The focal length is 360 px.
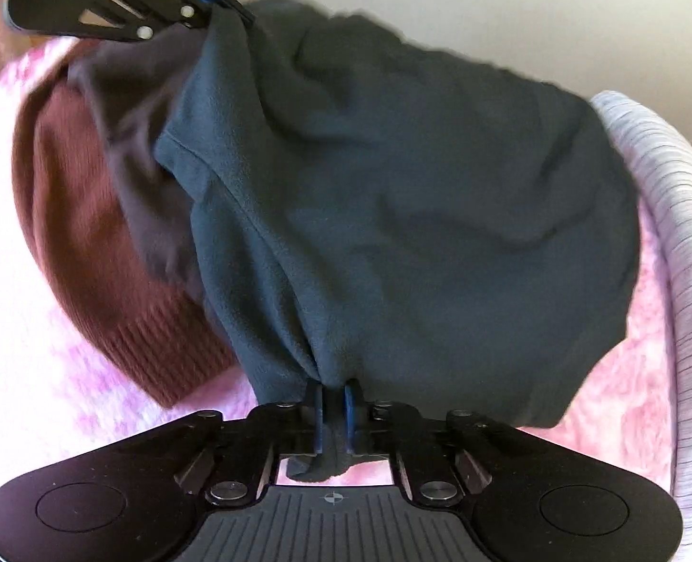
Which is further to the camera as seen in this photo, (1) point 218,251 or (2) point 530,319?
(2) point 530,319

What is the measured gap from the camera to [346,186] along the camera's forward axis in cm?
17.0

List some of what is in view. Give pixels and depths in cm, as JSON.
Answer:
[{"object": "dark fleece garment", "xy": [406, 201], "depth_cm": 16.3}, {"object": "pink blanket", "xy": [48, 378], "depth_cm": 15.3}]

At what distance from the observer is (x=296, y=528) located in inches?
1.78

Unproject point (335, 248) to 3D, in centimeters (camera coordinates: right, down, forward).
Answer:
(-0.4, -1.4, 15.6)

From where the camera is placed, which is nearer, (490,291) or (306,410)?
(306,410)

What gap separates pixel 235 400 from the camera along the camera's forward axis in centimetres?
18.4

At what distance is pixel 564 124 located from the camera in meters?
0.210

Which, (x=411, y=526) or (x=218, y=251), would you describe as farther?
(x=218, y=251)

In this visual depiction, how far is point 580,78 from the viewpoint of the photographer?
74.8 cm

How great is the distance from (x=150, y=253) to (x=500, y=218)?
0.635 ft

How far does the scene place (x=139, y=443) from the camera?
63 millimetres

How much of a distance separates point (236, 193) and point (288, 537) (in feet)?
0.381

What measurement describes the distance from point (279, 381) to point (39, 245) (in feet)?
0.592

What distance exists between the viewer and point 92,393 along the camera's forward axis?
160mm

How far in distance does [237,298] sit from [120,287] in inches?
3.73

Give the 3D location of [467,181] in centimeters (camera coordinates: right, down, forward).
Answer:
(6.6, -5.5, 18.2)

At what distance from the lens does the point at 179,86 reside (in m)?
0.188
